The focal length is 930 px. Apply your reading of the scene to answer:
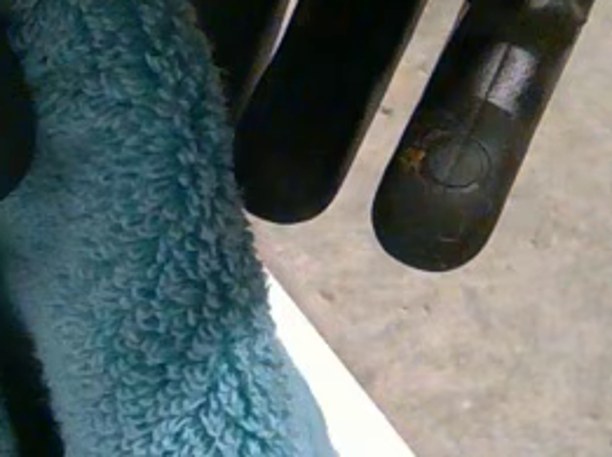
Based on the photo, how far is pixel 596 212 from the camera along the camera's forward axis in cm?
52.0

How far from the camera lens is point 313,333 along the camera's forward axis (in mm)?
548

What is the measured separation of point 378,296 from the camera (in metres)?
0.549

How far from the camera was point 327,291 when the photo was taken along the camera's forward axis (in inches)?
21.80

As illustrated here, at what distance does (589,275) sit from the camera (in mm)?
527

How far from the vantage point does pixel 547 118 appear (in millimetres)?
514

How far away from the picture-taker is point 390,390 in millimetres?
560

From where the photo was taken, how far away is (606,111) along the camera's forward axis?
508 mm

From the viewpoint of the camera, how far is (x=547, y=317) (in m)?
0.536
